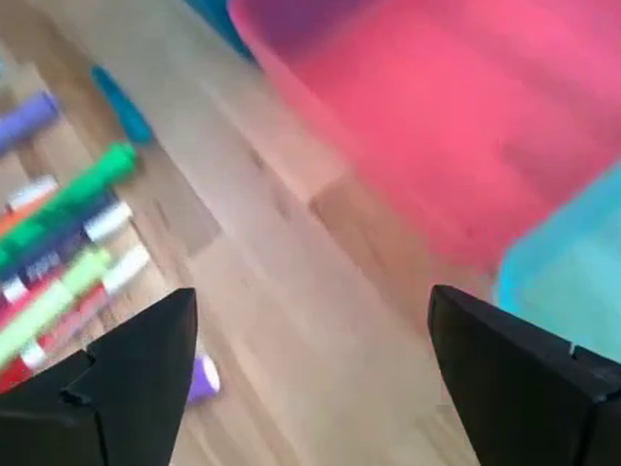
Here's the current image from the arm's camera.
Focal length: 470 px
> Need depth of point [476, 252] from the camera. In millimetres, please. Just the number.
233
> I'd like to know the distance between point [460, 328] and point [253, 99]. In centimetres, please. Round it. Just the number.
23
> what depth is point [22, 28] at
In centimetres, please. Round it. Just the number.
37
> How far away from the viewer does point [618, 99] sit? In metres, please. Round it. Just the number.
0.25
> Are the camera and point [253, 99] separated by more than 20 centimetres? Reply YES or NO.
YES.
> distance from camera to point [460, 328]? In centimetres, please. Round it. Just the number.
9
